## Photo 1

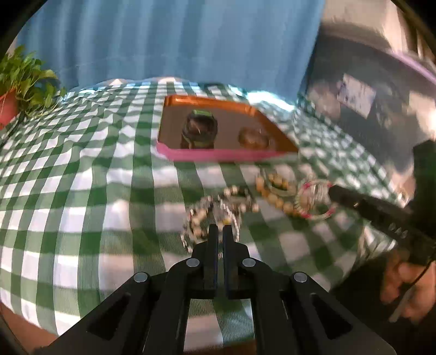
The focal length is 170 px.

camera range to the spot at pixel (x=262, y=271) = 67 mm.
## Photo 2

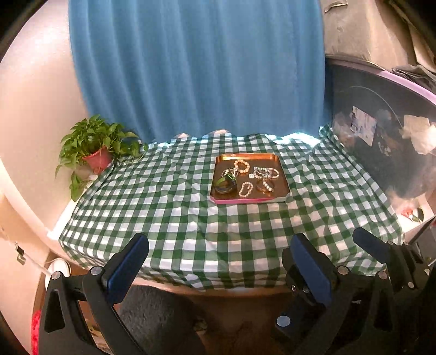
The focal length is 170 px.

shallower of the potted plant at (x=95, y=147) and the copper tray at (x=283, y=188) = The copper tray.
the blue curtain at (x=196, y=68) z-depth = 604 mm.
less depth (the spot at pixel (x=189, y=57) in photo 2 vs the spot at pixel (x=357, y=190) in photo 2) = The spot at pixel (x=357, y=190) in photo 2.
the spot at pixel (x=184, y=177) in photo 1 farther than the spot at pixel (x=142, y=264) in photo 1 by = 80 mm.
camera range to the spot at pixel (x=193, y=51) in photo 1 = 420 mm.
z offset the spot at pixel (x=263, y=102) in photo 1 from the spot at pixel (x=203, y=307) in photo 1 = 460 mm.
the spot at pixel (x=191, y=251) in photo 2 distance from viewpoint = 395 mm.
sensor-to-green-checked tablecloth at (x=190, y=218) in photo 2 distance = 469 mm.
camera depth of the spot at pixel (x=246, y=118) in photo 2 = 728 mm.
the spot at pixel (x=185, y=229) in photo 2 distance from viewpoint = 448 mm.
